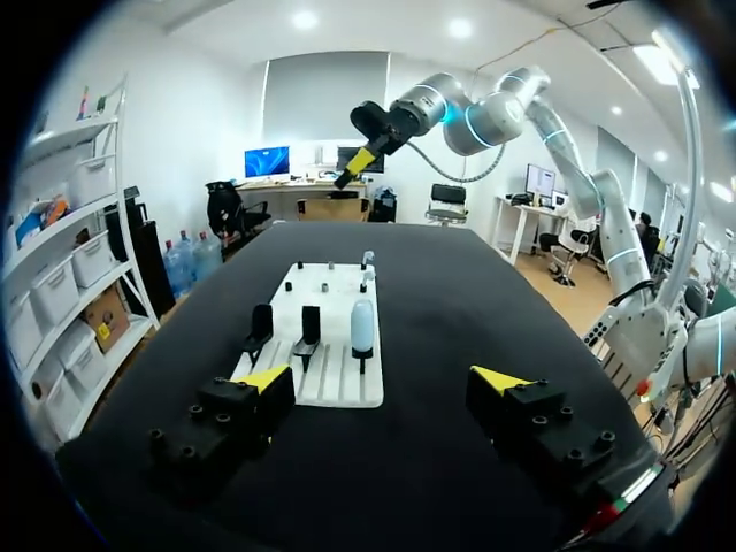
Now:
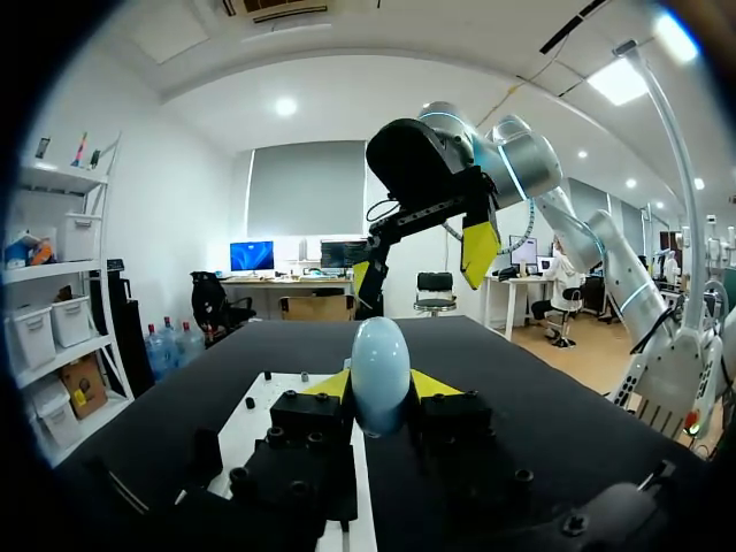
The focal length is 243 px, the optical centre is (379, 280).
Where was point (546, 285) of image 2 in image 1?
[557, 221]
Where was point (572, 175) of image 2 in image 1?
[603, 125]
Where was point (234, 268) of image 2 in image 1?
[248, 174]
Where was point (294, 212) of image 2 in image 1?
[312, 118]
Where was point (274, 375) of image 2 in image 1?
[305, 265]
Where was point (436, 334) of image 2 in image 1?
[442, 244]
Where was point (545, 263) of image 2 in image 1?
[559, 199]
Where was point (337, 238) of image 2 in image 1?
[354, 143]
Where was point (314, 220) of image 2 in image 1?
[332, 124]
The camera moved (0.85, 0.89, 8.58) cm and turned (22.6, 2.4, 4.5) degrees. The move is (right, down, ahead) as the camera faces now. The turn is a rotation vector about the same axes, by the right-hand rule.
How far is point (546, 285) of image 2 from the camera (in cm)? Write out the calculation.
Match in image 1: (557, 221)
Lens distortion: too large to triangulate
Estimated depth ≈ 267.2 cm
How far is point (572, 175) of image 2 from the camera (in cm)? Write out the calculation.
Match in image 1: (603, 125)
Lens distortion: too large to triangulate
Estimated depth ≈ 273.9 cm
